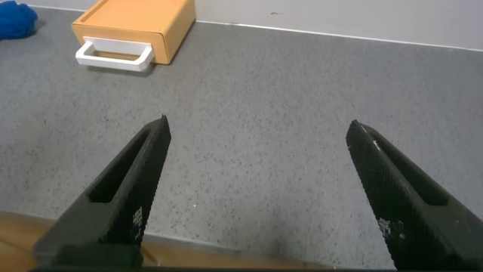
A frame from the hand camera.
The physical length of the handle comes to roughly 15.3 centimetres.
